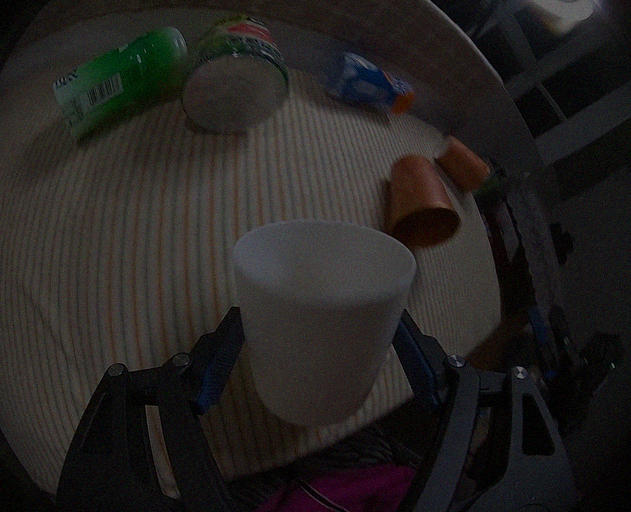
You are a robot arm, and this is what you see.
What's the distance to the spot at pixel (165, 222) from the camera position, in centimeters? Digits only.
14.0
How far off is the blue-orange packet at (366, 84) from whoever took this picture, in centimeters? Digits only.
24.1
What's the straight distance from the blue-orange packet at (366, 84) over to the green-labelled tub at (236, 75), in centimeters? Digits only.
18.4
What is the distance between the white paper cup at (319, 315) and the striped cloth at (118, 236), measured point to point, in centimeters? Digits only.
14.3
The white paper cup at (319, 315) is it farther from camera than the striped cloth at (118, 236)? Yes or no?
no
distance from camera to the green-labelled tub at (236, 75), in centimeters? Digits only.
12.5
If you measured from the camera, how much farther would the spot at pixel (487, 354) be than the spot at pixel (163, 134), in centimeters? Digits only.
55.3
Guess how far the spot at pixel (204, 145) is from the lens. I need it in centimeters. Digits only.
16.9
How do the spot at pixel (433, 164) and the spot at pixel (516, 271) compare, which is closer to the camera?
spot at pixel (433, 164)
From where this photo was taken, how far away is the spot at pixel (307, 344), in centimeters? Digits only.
7.8
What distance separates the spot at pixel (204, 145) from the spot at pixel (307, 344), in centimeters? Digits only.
17.2
